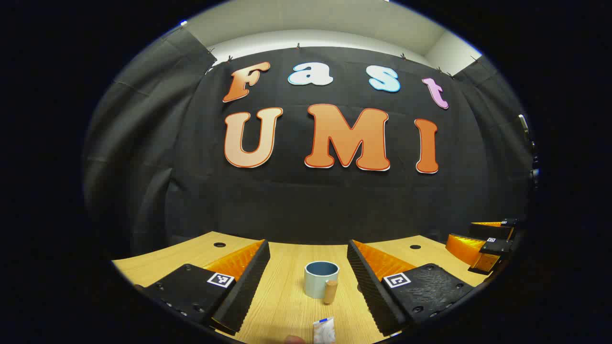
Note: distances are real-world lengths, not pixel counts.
Going straight from pixel 270,77 to pixel 217,223 covers 912mm.
Pixel 368,156 is at a depth of 592mm.
The direct distance between pixel 278,79 and pixel 368,156 works out to 637mm.
The camera sees pixel 303,117 at a depth of 635mm.
From pixel 375,146 to pixel 203,117 it is 901mm.
